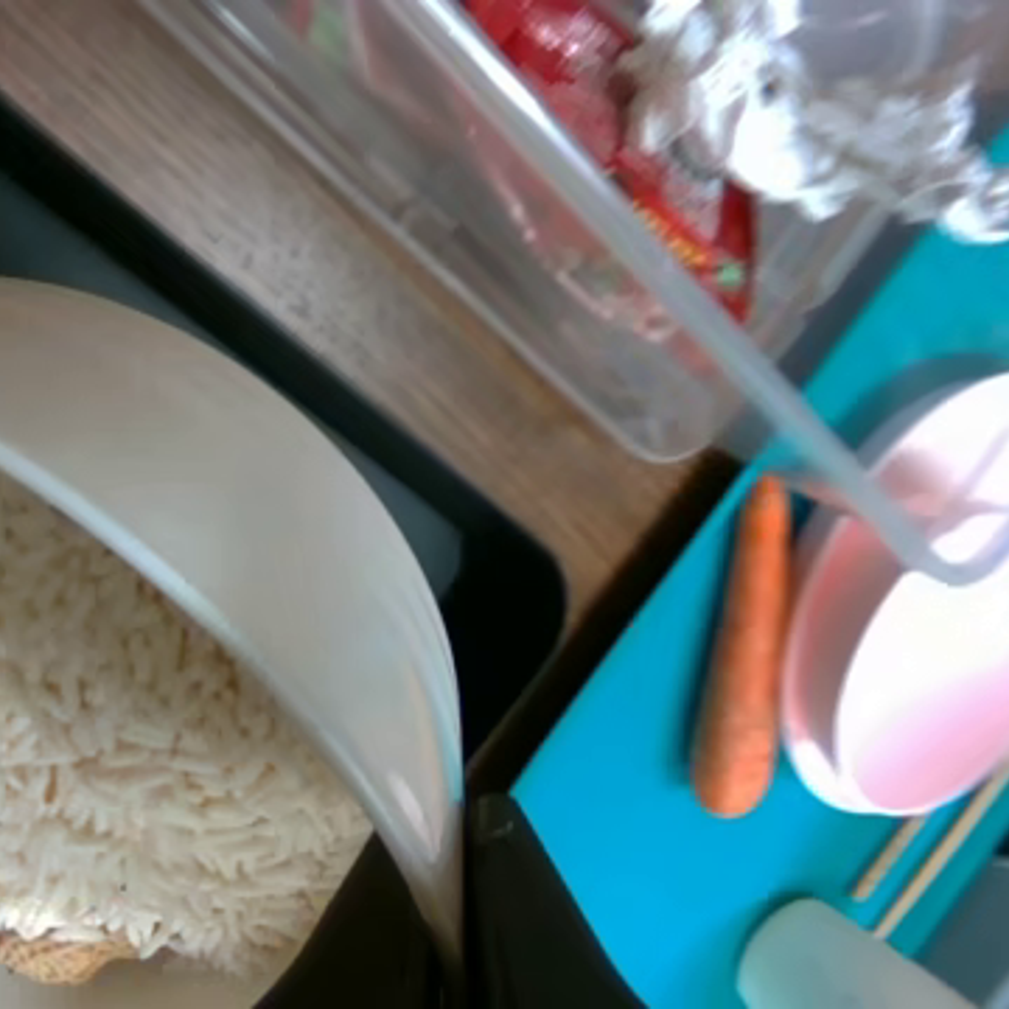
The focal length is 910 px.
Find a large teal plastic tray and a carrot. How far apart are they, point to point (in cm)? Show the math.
Large teal plastic tray: pixel (674, 873), depth ≈ 36.2 cm
Carrot: pixel (738, 718), depth ≈ 30.8 cm
Gap across the image ≈ 7.5 cm
Depth gap = 36.2 - 30.8 = 5.4 cm
Distance = √(gap across the image² + depth gap²) = √(7.5² + 5.4²) = 9.2 cm
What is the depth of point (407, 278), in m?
0.23
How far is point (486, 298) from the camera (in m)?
0.24
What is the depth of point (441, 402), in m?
0.25
